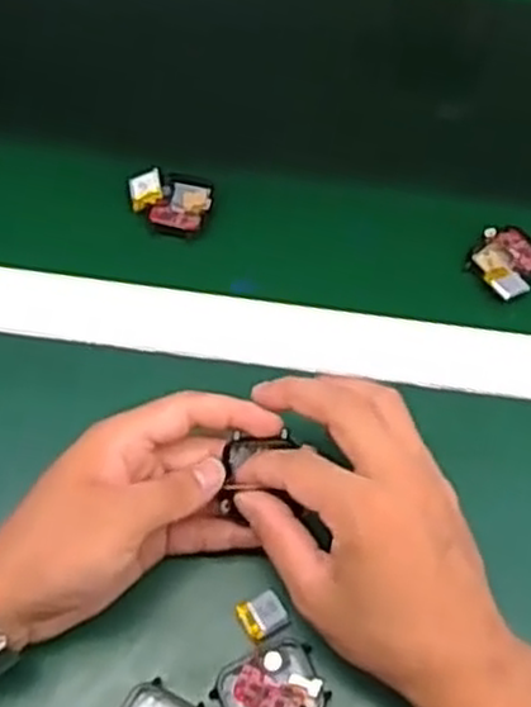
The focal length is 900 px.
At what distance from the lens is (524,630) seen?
0.447m

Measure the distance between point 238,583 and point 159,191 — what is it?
0.236 metres

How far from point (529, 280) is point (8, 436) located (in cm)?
30.4

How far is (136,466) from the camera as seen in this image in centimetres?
41.2

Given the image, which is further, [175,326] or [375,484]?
[175,326]

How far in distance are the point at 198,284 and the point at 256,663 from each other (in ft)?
0.713

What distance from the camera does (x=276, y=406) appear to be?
414 mm

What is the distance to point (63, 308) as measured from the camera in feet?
1.690

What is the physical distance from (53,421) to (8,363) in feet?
0.133

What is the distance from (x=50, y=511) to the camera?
38.2 cm

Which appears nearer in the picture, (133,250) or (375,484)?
(375,484)

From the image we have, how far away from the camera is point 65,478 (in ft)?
1.293

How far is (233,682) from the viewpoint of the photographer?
419 mm

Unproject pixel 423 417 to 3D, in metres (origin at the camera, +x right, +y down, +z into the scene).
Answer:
(0.086, 0.034, 0.488)

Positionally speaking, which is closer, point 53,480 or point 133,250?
point 53,480

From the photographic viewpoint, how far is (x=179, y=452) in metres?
0.427

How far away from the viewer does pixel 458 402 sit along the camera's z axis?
49.1cm

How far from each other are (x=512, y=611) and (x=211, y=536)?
15.4cm

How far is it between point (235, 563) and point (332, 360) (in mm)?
127

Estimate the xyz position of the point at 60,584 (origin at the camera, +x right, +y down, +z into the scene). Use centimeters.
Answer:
(-8.3, 9.3, 38.2)

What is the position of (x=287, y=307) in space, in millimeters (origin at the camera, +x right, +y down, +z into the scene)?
(13, -28, 533)
